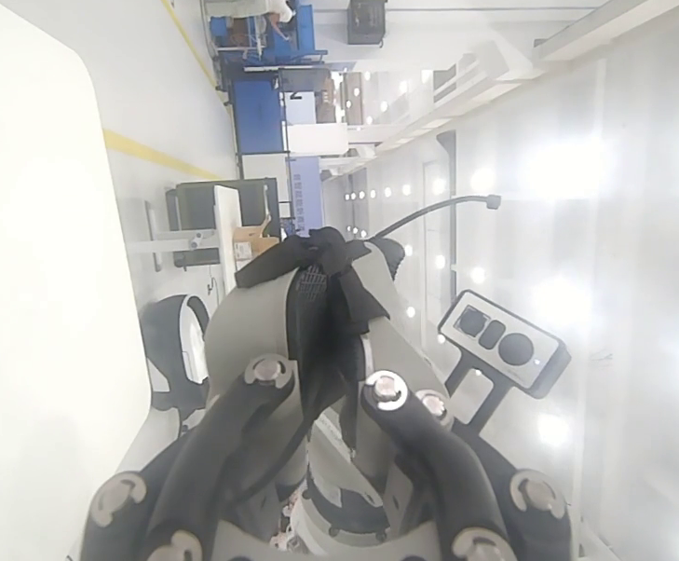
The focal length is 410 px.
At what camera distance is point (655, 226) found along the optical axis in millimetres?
4172

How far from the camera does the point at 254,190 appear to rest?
315.0 cm

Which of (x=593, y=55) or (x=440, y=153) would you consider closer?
(x=593, y=55)

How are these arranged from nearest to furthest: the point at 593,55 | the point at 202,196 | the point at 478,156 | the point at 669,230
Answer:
the point at 202,196
the point at 669,230
the point at 593,55
the point at 478,156

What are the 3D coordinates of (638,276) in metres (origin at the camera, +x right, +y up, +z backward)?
(3.106, 0.042, -4.333)

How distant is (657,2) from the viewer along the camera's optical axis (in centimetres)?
396.5

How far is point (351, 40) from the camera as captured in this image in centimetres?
536.6

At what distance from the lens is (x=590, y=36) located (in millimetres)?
4585

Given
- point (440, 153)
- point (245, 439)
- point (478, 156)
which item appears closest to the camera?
point (245, 439)

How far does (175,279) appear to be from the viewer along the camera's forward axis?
3.103m

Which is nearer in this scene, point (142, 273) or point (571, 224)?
point (142, 273)

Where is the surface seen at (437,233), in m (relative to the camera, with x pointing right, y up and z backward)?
(1.676, 0.806, -7.126)

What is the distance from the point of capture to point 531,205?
555.7cm

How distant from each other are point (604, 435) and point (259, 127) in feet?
19.741

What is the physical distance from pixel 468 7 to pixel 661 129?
267.2cm

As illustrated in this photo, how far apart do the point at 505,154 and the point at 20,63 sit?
6338mm

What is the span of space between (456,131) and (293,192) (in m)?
2.898

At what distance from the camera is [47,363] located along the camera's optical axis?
0.465m

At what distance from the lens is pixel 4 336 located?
40.2 centimetres

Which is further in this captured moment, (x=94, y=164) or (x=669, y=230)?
(x=669, y=230)

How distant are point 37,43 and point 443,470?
2.185 feet

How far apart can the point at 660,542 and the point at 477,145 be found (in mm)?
5395

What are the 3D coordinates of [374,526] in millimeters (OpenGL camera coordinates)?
(18, -128, -215)
